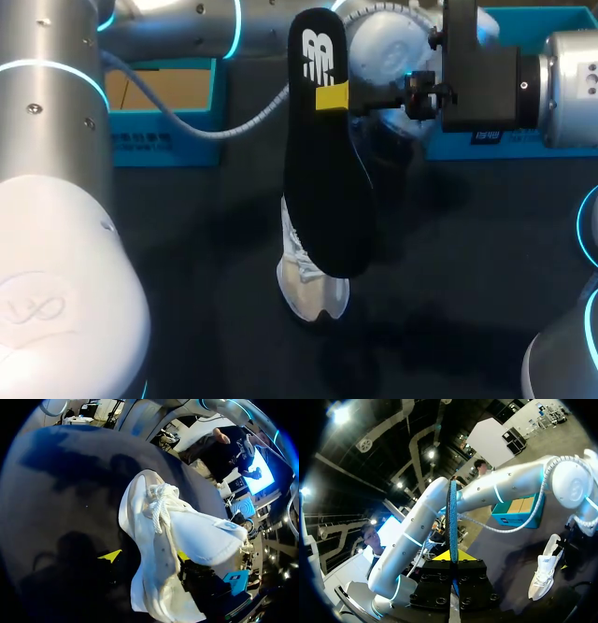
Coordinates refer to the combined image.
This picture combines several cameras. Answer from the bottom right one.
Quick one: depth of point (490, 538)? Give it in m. About 0.775 m from the camera.
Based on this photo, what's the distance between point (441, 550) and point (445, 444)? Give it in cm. About 736.0 cm, straight-line.
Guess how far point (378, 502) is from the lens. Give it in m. Approximately 4.941 m.
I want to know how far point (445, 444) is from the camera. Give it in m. It's 6.286 m away.
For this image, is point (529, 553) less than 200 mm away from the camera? no
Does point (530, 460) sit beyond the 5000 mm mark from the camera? no
